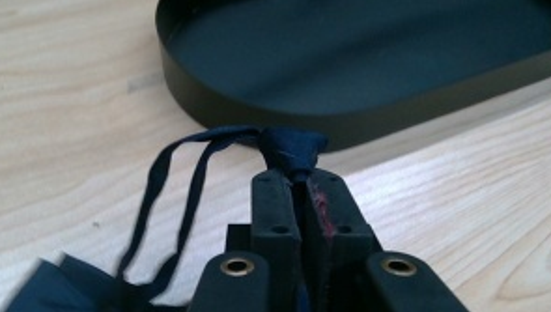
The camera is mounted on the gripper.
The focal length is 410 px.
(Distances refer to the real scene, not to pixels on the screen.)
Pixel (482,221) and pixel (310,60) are 132 mm apart.
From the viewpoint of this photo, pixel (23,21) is 255 mm away.
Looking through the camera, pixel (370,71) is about 254 mm away.
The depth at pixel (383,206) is 194 mm.
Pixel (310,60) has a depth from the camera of 255 mm.
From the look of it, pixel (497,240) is 189 mm from the camera.
